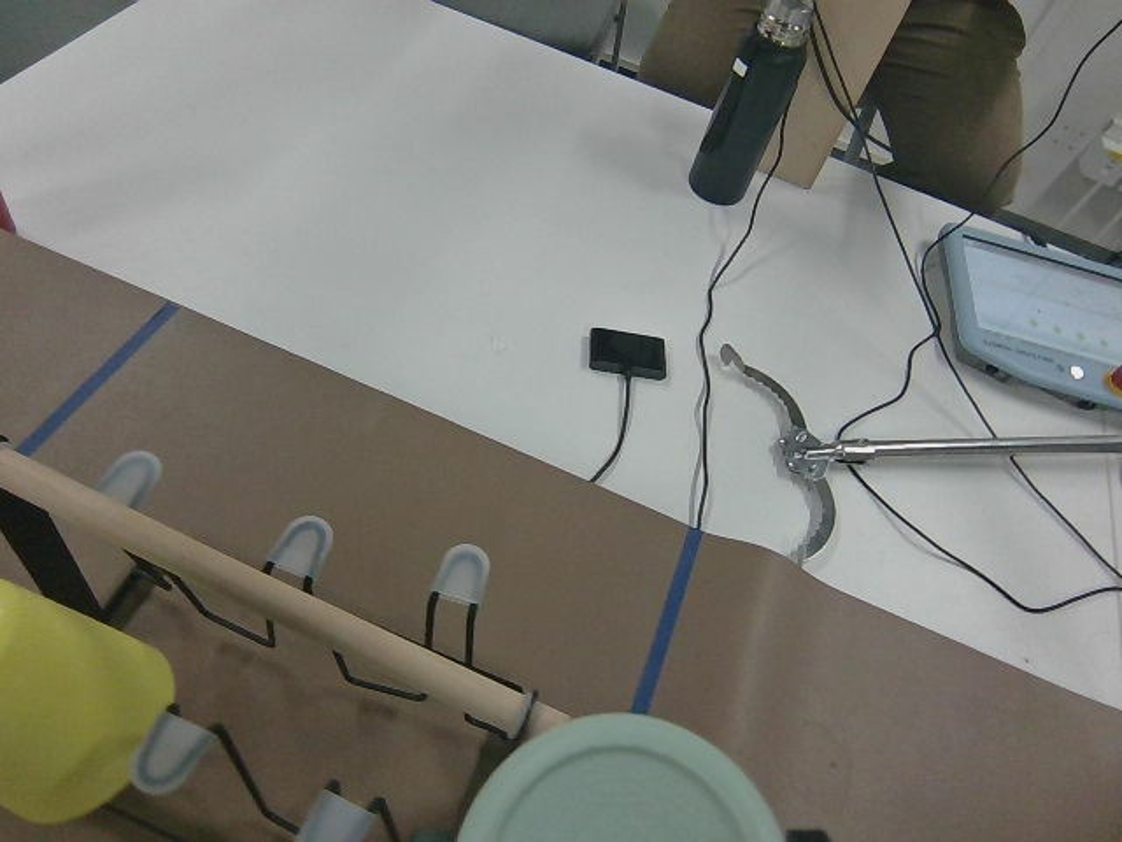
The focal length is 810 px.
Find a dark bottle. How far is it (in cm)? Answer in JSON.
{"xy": [745, 106], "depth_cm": 85.7}
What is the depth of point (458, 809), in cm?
42.0
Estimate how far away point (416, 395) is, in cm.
69.9
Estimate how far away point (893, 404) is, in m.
0.814
